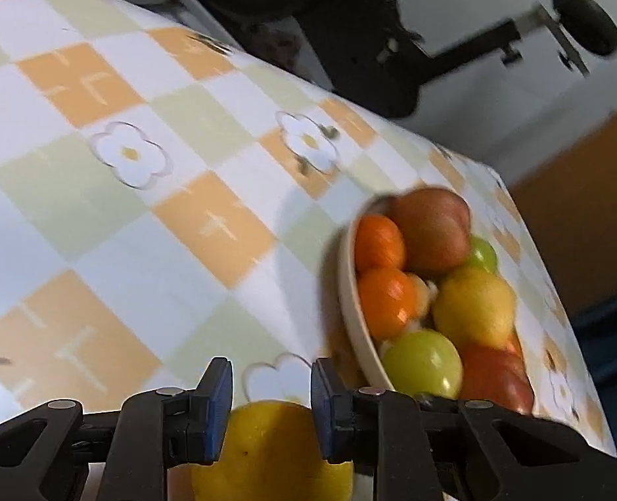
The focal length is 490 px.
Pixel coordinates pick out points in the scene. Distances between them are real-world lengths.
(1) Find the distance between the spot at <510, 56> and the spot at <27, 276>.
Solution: Roughly 1156 millimetres.
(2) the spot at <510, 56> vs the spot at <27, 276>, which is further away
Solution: The spot at <510, 56>, I'd say.
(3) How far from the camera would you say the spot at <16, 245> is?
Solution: That's 169 millimetres.
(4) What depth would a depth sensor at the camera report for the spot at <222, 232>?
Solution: Roughly 251 millimetres.
